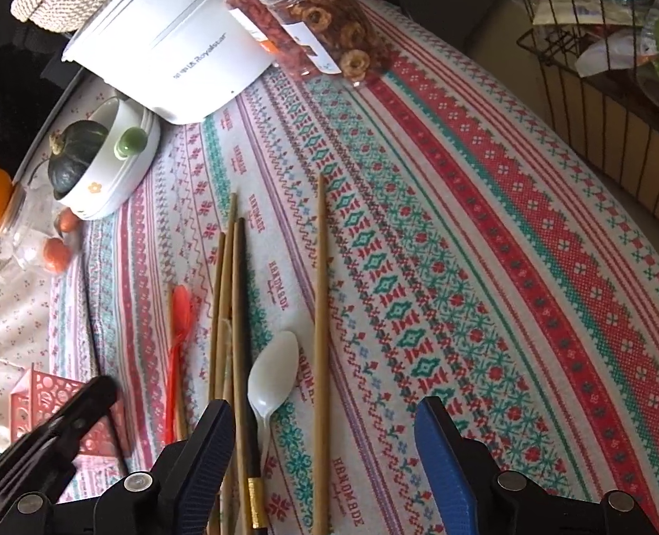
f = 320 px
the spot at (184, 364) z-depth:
0.29m
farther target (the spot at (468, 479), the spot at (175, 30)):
the spot at (175, 30)
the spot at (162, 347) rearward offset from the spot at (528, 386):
0.15m
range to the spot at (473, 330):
0.19m
